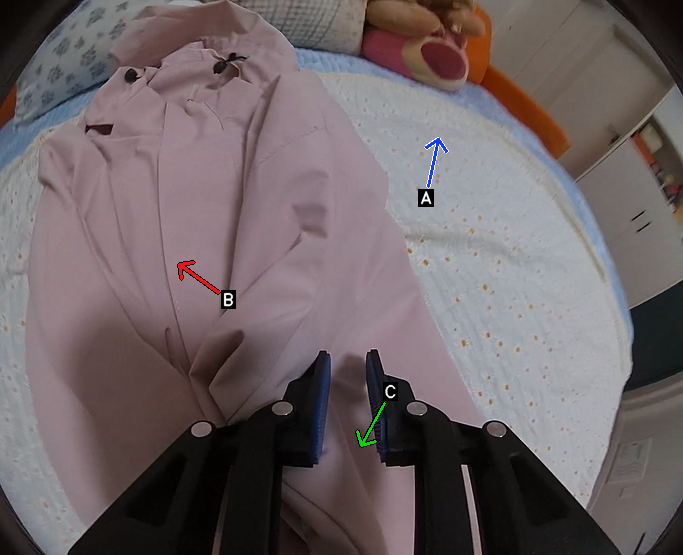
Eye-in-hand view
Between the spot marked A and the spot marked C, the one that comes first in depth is the spot marked C.
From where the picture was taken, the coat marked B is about 0.134 meters away.
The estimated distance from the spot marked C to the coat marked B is 0.146 meters.
